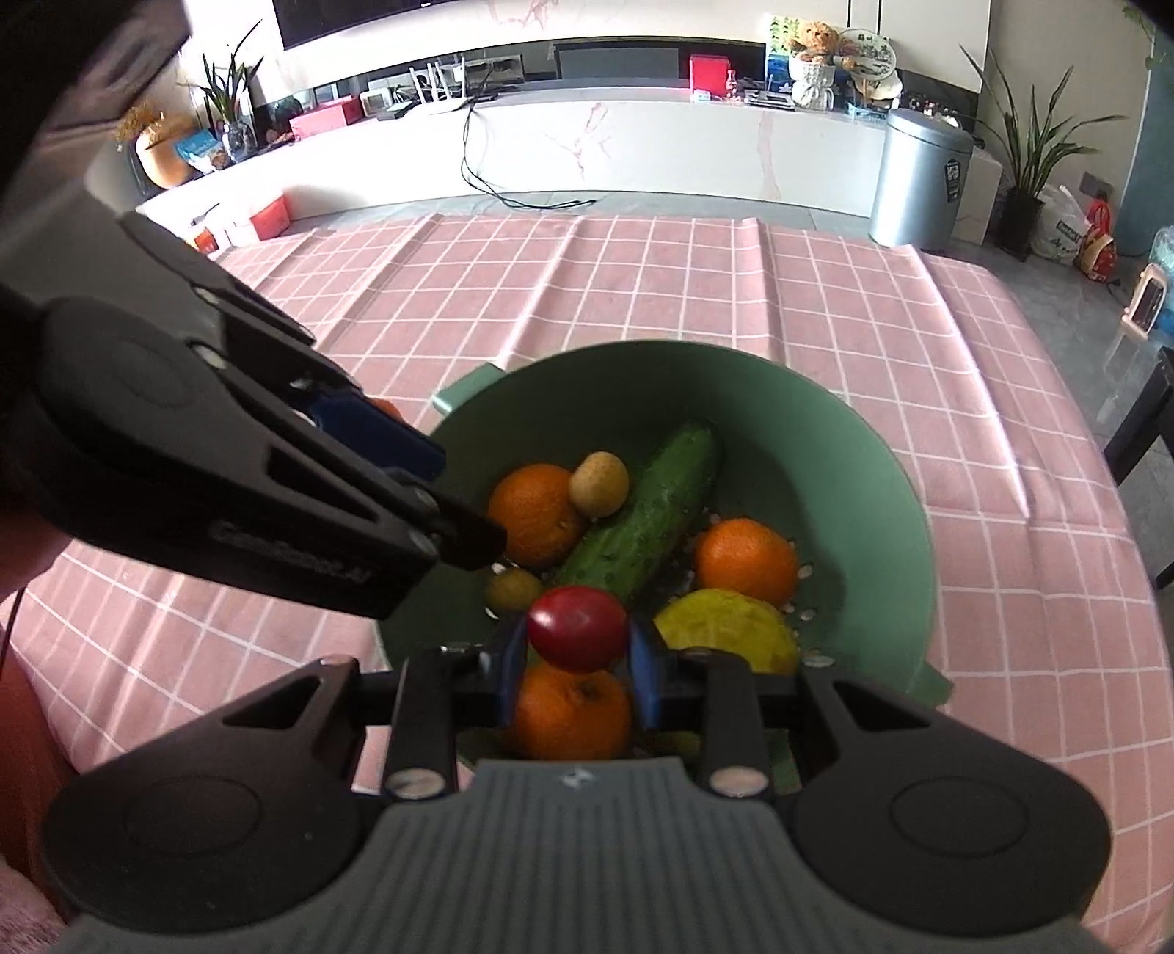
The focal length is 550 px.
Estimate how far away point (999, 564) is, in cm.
23.4
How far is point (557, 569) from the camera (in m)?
0.233
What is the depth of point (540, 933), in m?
0.035
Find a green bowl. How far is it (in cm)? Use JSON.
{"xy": [805, 465], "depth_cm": 23.0}
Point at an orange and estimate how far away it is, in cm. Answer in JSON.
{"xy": [743, 558], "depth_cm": 20.9}
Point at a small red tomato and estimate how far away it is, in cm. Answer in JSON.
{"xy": [577, 627], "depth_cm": 13.4}
